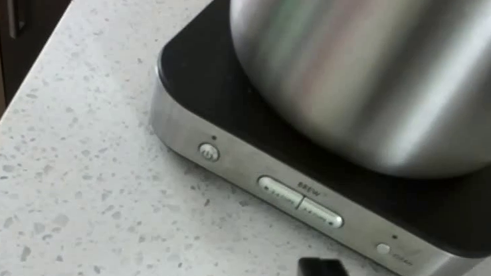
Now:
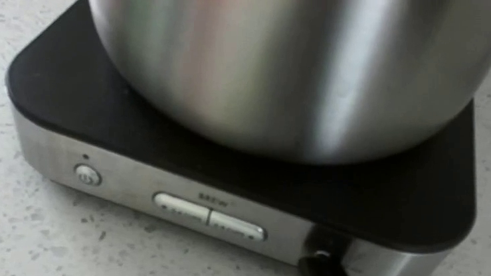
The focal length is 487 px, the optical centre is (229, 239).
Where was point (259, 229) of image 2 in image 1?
[338, 217]
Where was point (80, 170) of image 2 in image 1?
[204, 147]
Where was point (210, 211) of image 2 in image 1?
[302, 198]
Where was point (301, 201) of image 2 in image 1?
[377, 201]
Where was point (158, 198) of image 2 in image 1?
[262, 180]
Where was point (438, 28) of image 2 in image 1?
out of view
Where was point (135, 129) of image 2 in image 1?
[256, 123]
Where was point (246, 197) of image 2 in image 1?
[337, 191]
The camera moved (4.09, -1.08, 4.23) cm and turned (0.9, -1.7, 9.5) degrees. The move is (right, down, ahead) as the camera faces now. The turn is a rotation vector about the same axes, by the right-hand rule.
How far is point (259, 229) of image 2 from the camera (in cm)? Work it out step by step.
Match in image 1: (338, 217)
Lens distortion: small
Corrected for the turn = (338, 217) rotated by (-0.9, 1.7, -9.5) degrees = (349, 206)
Shift in x = 349 - 259 = 90 px
Pixels from centre = 349 - 229 = 120 px
Depth = (focal length * move right - pixels from centre * move ahead) / shift = (487 * 4.09 - 120 * 4.23) / 90 = (1991.83 - 507.6) / 90 = 1484.23 / 90 = 16.5 cm
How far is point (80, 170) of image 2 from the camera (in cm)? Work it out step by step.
Match in image 1: (204, 147)
Lens distortion: small
Corrected for the turn = (204, 147) rotated by (-0.9, 1.7, -9.5) degrees = (204, 159)
Shift in x = 204 - 80 = 124 px
Pixels from centre = 204 - 229 = -25 px
Depth = (focal length * move right - pixels from centre * move ahead) / shift = (487 * 4.09 - (-25) * 4.23) / 124 = (1991.83 - (-105.75)) / 124 = 2097.58 / 124 = 16.9 cm
